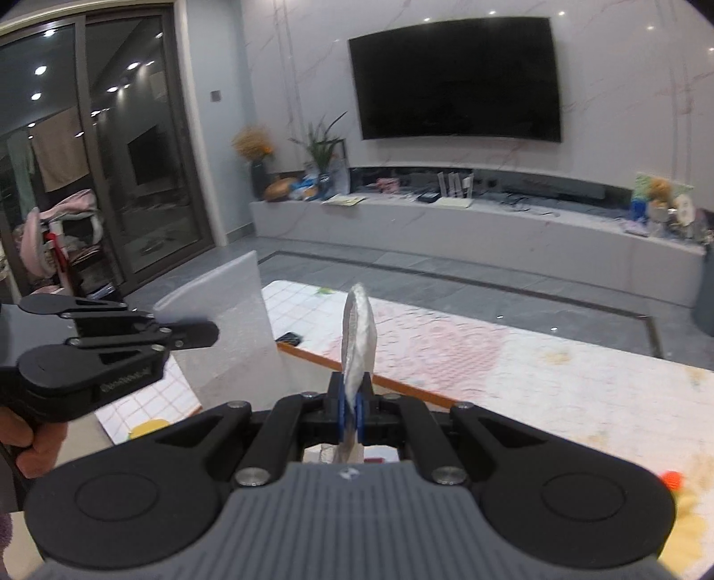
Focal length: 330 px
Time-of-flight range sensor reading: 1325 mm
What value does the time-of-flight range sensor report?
1325 mm
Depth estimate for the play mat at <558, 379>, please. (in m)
0.46 m.
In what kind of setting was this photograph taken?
A living room in a home
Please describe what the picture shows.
A black gripper holds a thin piece of whitish material in a living room with a patterned mat on the floor, a wall-mounted television, and a second gripping device held by a hand at the left.
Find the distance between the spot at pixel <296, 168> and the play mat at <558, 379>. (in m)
2.35 m.
